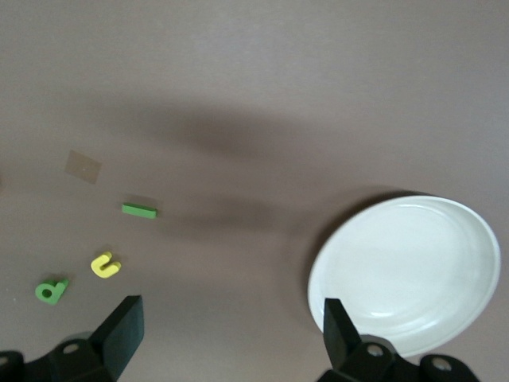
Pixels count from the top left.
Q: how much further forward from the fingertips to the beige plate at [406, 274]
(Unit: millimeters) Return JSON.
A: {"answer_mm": 166}
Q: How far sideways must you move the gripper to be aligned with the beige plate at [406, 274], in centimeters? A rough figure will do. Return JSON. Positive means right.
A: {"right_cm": 18}
